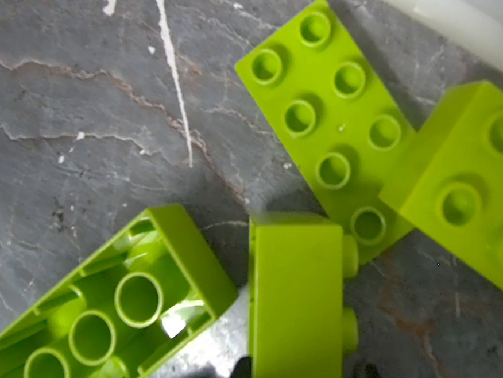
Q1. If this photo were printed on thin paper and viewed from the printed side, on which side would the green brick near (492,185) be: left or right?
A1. Right

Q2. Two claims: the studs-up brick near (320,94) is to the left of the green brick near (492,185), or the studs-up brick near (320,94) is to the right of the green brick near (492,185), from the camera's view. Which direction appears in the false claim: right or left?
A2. Right

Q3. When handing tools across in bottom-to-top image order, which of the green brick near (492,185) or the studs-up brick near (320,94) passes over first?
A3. The green brick

